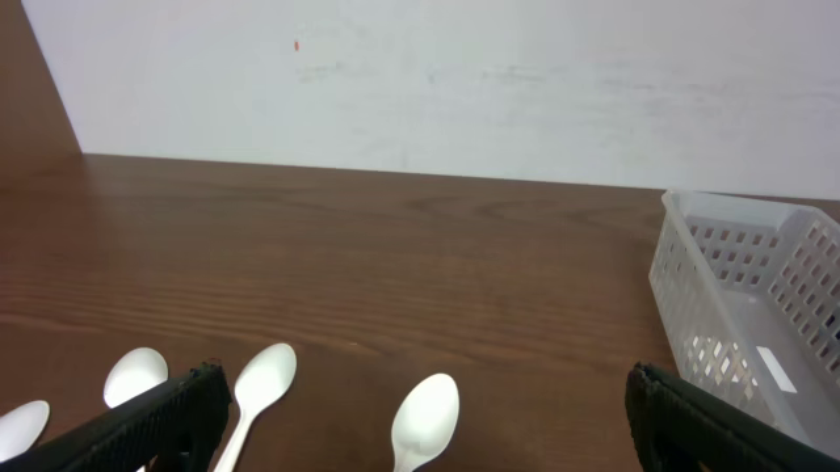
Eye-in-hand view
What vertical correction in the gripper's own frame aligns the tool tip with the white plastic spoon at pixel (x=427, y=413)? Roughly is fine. For the arm to point straight at the white plastic spoon at pixel (x=427, y=413), its up/down shift in the gripper frame is 15 cm down.
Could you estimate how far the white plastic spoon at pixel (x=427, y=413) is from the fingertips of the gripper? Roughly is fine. The distance separating the white plastic spoon at pixel (x=427, y=413) from the fingertips is 19 cm.
